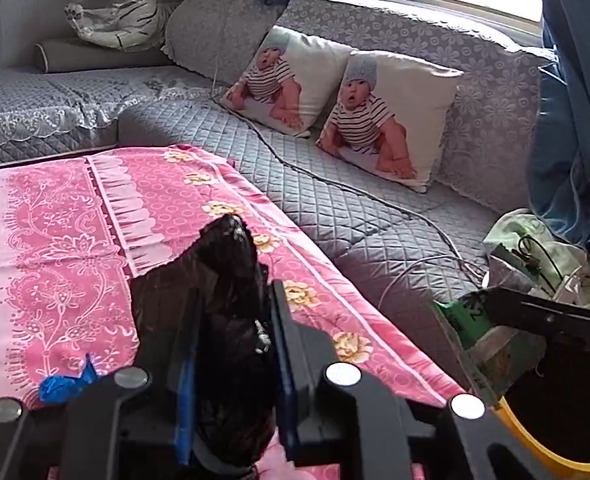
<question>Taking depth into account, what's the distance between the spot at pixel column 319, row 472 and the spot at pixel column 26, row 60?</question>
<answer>Around 236.0 centimeters</answer>
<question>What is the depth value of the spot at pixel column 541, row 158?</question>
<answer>Around 92.3 centimeters</answer>
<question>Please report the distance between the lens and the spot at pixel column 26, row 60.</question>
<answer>Around 172.9 centimeters</answer>
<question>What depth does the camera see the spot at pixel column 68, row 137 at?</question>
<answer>Around 122.4 centimeters</answer>
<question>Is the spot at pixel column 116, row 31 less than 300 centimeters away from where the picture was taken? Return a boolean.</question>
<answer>True</answer>
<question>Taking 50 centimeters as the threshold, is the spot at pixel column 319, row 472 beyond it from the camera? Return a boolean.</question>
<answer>False</answer>
